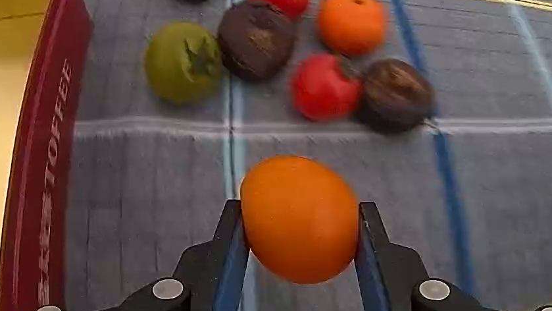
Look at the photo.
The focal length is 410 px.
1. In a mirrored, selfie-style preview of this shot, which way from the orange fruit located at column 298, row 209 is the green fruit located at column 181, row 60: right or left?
right
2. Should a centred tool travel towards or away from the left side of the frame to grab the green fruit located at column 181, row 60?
towards
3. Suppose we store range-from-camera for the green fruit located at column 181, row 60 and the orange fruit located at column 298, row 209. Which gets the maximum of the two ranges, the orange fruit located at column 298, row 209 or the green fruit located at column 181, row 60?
the green fruit
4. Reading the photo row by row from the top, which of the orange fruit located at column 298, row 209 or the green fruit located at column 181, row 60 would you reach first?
the green fruit
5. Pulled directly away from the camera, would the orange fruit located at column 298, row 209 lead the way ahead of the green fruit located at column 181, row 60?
no
